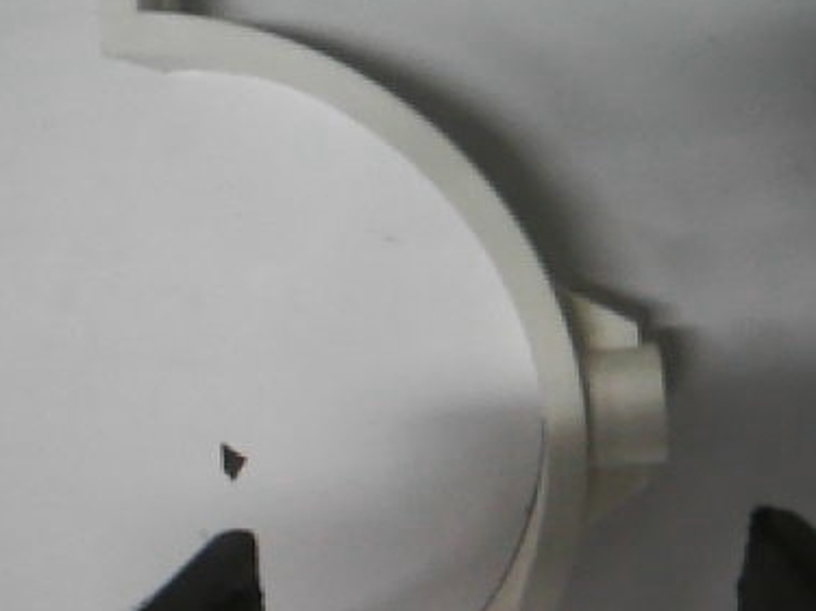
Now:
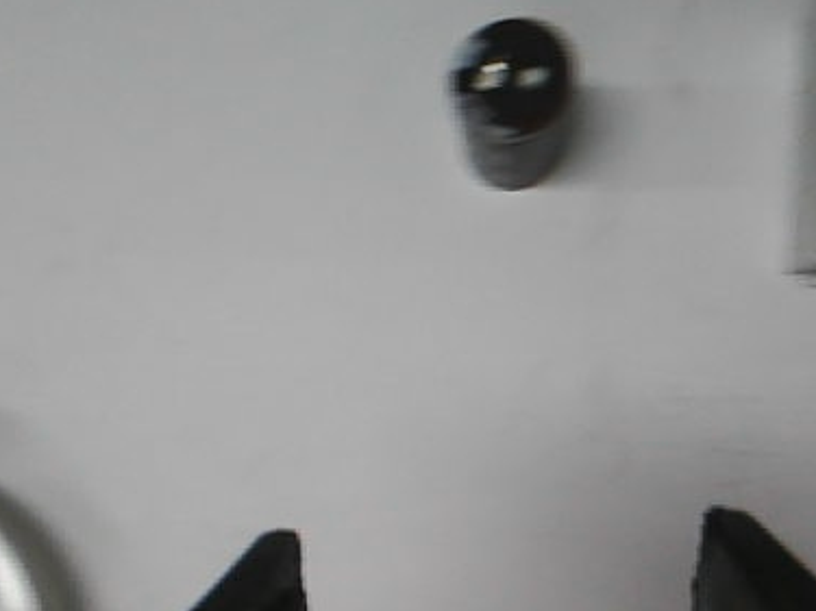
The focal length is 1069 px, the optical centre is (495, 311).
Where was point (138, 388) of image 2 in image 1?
out of view
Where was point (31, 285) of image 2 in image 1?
out of view
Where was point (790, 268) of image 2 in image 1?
out of view
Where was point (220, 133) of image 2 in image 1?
out of view
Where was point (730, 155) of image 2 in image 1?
out of view
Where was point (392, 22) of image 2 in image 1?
out of view
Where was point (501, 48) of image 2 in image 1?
out of view
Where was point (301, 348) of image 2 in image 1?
out of view
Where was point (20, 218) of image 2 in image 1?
out of view
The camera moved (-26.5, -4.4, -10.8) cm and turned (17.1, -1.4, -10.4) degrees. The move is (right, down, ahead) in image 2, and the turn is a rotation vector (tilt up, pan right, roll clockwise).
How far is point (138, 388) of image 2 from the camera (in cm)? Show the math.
Match in image 1: out of view, so can't triangulate
Depth ≈ 29.7 cm
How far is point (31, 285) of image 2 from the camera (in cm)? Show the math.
Match in image 1: out of view, so can't triangulate
Depth ≈ 30.3 cm
